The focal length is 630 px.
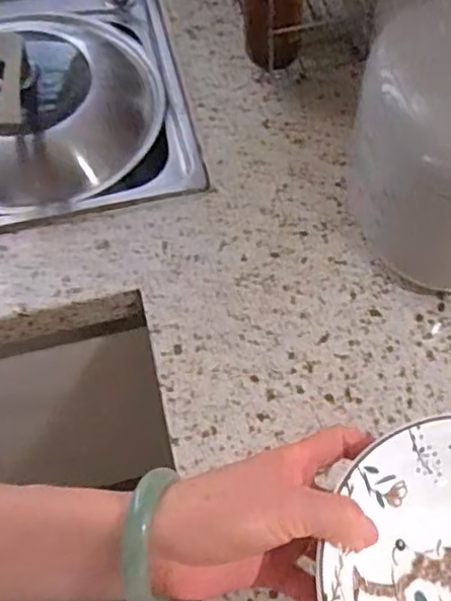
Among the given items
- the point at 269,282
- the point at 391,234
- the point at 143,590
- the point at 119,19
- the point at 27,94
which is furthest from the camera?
the point at 119,19

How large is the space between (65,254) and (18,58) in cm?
25.0

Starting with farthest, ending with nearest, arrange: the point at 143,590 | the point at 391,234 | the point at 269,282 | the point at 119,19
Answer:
the point at 119,19
the point at 269,282
the point at 391,234
the point at 143,590

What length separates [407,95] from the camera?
0.656 m

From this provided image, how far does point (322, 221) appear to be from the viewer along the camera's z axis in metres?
0.722

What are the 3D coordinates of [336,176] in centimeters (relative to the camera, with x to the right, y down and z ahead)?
(13.5, -14.5, 75.7)

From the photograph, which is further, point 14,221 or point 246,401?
point 14,221

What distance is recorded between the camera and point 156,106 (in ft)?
2.762

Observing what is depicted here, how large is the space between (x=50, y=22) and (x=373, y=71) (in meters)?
0.478

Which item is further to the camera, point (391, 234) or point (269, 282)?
point (269, 282)

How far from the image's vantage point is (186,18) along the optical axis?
90.2cm

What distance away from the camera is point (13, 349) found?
29.39 inches

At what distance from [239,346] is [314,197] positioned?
20.8cm

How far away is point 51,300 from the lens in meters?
0.697

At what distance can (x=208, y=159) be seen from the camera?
77.3 cm

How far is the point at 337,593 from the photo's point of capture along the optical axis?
29.3 cm

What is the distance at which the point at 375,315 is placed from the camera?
66.1 centimetres

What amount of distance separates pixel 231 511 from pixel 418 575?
12.4 cm

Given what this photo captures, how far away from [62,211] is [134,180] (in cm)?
8.8

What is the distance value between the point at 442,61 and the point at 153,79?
38.3cm

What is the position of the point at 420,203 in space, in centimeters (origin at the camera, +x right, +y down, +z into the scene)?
(18.2, -9.0, 58.1)

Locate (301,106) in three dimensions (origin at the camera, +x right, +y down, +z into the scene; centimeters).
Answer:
(9.9, -24.1, 81.5)

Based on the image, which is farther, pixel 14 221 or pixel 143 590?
pixel 14 221
